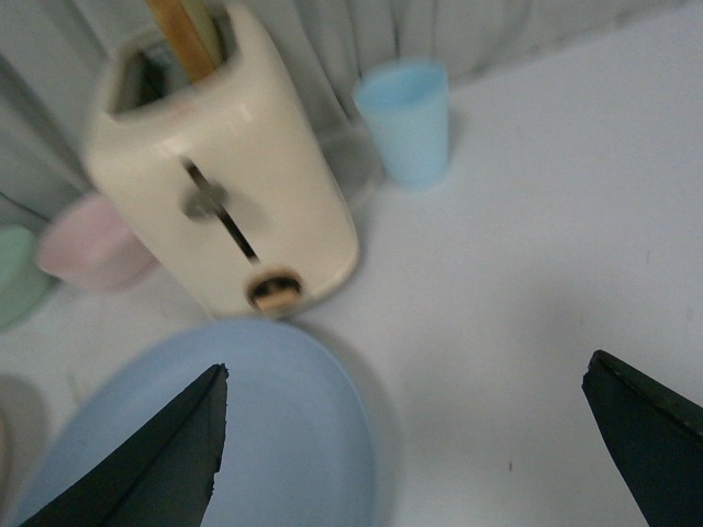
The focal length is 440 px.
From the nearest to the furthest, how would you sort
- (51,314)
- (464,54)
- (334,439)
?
(334,439), (464,54), (51,314)

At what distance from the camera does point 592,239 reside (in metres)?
0.360

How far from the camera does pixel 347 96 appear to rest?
17.69 inches

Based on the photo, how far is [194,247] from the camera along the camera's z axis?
281 millimetres

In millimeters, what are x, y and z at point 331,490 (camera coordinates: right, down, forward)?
(-13, 134, 264)

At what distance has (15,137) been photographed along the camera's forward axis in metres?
0.428

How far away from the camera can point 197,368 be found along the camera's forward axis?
1.161ft

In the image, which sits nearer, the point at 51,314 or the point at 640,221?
the point at 640,221

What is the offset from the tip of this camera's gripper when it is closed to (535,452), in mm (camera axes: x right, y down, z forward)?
(100, 86, 156)

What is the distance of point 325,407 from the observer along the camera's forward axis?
0.980 feet

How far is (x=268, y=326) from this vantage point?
0.332 m

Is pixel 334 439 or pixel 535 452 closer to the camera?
pixel 535 452

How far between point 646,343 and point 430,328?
0.472ft

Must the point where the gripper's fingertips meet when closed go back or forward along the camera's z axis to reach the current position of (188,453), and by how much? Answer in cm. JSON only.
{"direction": "back", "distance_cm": 2.0}

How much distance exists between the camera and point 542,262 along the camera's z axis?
1.170 ft

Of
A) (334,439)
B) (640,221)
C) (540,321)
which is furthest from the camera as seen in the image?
(640,221)

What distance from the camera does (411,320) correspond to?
1.145 feet

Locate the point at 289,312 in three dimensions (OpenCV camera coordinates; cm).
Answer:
(-5.4, 3.7, 37.5)

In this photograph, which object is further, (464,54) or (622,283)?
(464,54)

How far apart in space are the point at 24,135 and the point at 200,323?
9.90 inches

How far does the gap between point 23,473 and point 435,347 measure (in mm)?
341

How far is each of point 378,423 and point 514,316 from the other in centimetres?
12.9

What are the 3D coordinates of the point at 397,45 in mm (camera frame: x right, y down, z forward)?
(43, -217, 422)

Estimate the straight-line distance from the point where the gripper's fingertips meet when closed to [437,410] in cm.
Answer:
21.0

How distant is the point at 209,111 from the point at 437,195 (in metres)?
0.258

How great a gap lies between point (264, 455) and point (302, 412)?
0.123ft

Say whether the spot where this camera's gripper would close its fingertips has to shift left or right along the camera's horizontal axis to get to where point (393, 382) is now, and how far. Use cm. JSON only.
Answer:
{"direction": "right", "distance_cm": 2.2}
